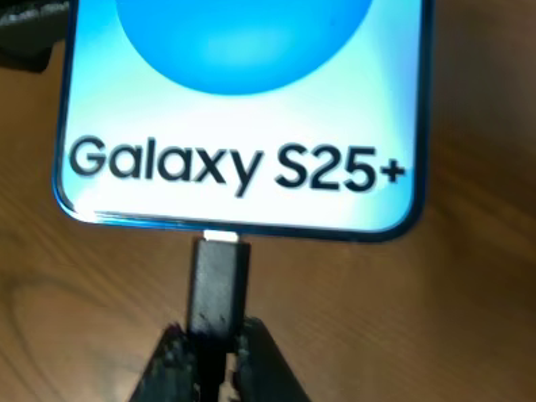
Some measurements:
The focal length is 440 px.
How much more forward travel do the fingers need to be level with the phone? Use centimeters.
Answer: 0.8
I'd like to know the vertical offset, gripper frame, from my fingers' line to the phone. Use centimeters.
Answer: up 5.0
